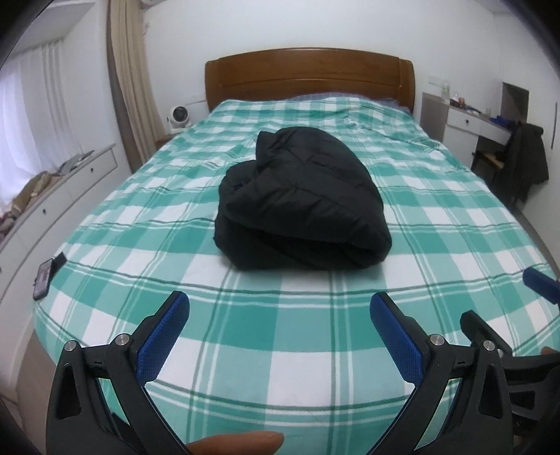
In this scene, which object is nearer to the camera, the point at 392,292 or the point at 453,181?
the point at 392,292

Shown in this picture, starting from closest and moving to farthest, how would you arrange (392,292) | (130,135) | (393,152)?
(392,292) < (393,152) < (130,135)

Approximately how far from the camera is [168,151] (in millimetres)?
1024

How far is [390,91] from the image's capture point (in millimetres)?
1372

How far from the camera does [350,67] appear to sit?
4.348 ft

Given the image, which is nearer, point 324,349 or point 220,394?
point 220,394

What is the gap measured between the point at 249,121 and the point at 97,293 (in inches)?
51.34

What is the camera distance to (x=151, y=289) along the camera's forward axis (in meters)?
0.338

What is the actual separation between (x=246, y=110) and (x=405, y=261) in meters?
1.441

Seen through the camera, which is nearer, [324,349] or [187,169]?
[324,349]

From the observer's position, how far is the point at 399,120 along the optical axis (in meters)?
1.214

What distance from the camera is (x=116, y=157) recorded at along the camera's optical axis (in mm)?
1600

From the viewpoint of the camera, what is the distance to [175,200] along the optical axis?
1.885ft

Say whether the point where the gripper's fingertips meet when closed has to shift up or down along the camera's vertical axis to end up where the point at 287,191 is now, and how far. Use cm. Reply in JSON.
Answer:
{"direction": "up", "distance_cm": 8.5}

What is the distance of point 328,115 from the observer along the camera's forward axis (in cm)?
126.4

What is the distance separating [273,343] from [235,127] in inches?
50.07

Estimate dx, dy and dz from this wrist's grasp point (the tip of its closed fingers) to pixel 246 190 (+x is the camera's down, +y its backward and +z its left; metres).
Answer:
(-0.086, -0.135, 0.039)

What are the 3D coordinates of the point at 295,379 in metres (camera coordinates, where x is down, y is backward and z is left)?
(0.185, -0.225, -0.022)

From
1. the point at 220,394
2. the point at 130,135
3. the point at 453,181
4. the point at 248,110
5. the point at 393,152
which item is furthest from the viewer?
the point at 130,135

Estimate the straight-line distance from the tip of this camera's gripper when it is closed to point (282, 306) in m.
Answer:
0.196

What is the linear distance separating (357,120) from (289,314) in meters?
1.337

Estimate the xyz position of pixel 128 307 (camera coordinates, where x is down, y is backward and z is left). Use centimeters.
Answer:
(13.6, -30.4, 26.8)

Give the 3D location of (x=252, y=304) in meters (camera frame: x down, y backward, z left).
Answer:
(0.110, -0.315, 0.039)

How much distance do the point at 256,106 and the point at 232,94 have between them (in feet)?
1.457

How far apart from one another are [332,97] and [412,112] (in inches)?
32.78

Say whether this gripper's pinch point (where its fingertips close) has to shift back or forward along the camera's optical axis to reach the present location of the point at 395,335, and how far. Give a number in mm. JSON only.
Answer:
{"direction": "back", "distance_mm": 53}

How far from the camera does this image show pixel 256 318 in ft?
0.975
